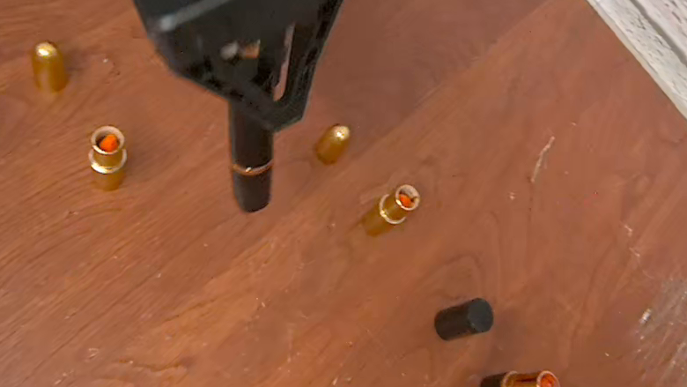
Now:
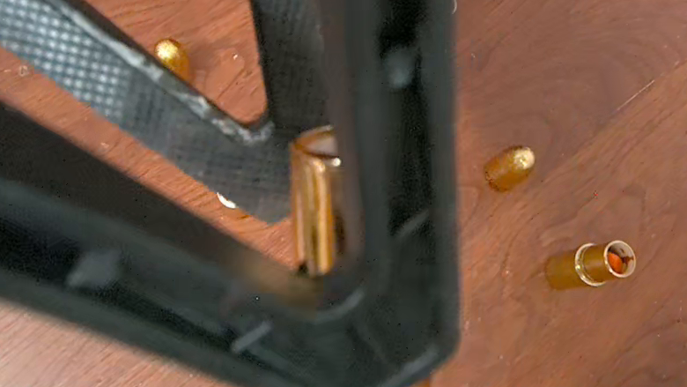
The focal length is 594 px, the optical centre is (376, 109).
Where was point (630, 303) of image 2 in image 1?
[428, 244]
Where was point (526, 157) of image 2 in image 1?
[343, 131]
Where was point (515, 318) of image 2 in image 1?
[339, 259]
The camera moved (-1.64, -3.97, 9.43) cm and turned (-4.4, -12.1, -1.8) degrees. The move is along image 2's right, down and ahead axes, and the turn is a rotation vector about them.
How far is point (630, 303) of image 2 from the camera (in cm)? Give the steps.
Match in image 1: (428, 244)
Lens distortion: small, but non-square pixels can throw off triangulation
Estimated depth ≈ 33.9 cm
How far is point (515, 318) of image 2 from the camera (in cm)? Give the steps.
Match in image 1: (339, 259)
Lens distortion: small, but non-square pixels can throw off triangulation
Estimated depth ≈ 32.3 cm
